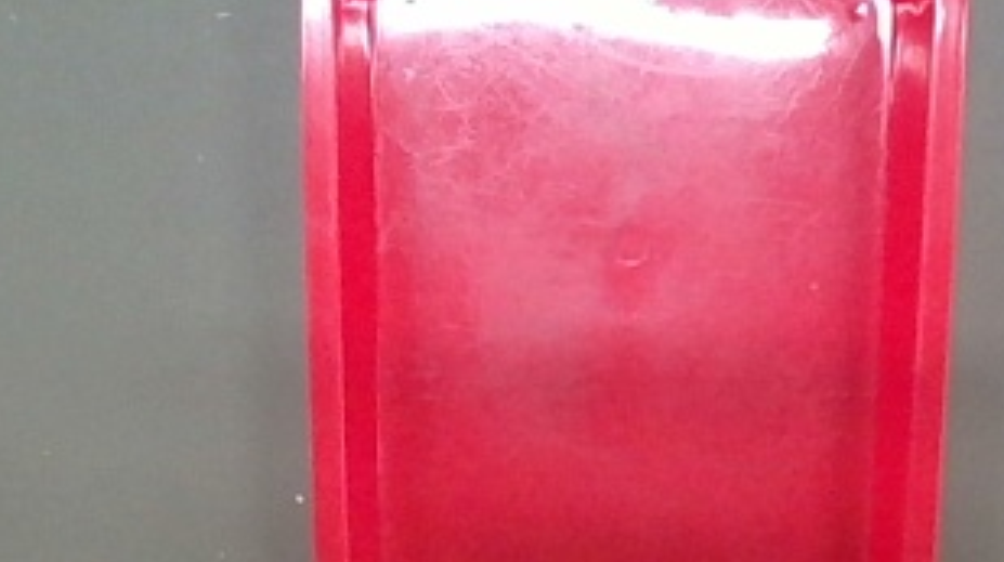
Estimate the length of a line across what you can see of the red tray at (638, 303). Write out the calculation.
Physical span ~ 26.6 cm
Edge pixels: (307, 297), (953, 303)
Apparent span = sqrt((953 - 307)**2 + (303 - 297)**2) = 646 px
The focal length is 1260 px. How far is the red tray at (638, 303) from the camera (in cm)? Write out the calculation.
Depth = focal length * physical span / apparent span = 1260 * 26.6 / 646 = 51.9 cm
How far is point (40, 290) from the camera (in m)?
0.547
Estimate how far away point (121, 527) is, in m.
0.566
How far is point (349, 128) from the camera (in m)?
0.516
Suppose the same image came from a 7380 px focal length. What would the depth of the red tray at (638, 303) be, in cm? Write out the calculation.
Depth = focal length * physical span / apparent span = 7380 * 26.6 / 646 = 303.9 cm
